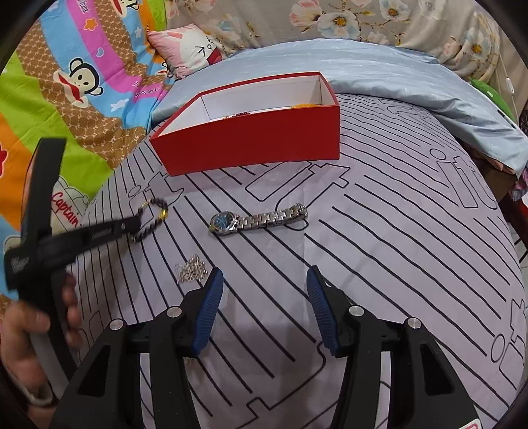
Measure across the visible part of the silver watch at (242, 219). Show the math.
Actual size ≈ 9.1 cm
Endpoints: (208, 226), (306, 209)
Size in pixels = √((306 − 208)² + (226 − 209)²) = 99 px
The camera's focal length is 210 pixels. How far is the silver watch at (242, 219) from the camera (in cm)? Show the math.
Depth = focal length × actual size ÷ size in pixels = 210 × 9.1 ÷ 99 = 19.3 cm
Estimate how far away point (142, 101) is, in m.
0.467
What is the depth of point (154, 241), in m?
0.199
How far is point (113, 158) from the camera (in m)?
0.408
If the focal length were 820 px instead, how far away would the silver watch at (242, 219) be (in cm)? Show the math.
Depth = focal length × actual size ÷ size in pixels = 820 × 9.1 ÷ 99 = 75.4 cm
